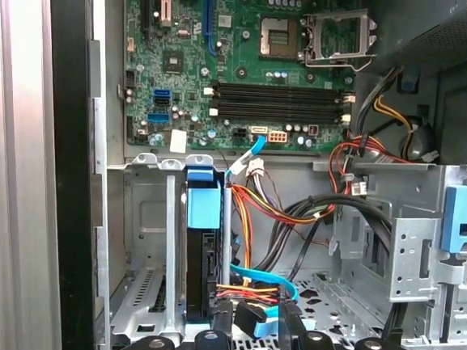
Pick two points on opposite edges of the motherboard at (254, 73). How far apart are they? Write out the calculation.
Real size ≈ 24.8 cm
Endpoints: (125, 70), (352, 76)
Apparent size = sqrt((352 - 125)^2 + (76 - 70)^2) = 227 px
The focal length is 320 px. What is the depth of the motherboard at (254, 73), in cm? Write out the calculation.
Distance from the camera = focal length * real size / apparent size = 320 * 24.8 / 227 = 35.0 cm
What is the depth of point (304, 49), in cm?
34.8
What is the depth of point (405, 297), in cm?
23.1
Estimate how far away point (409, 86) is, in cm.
37.9
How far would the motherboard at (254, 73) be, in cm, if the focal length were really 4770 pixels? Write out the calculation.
Distance from the camera = focal length * real size / apparent size = 4770 * 24.8 / 227 = 521.1 cm
